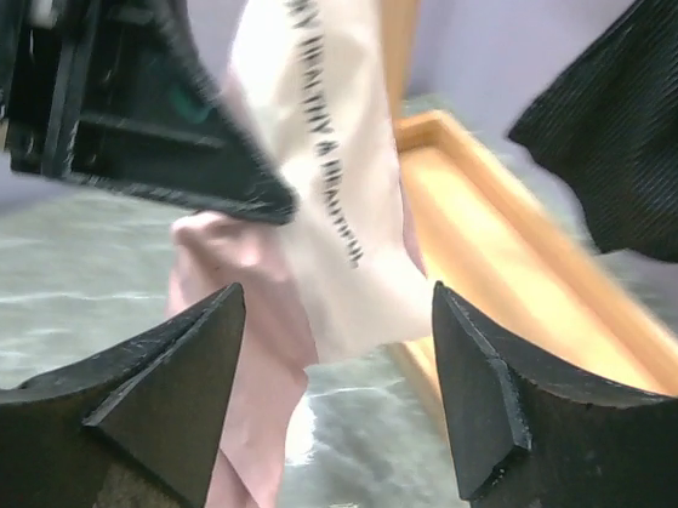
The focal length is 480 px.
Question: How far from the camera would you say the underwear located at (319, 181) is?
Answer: 18.6 centimetres

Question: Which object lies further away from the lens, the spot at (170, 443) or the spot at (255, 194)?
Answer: The spot at (255, 194)

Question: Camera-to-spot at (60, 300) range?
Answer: 50.3 centimetres

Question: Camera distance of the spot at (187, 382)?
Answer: 10.2 centimetres

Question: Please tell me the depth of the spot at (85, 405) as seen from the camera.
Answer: 6.5 centimetres

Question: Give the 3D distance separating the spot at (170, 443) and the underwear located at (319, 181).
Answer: 11.6 centimetres

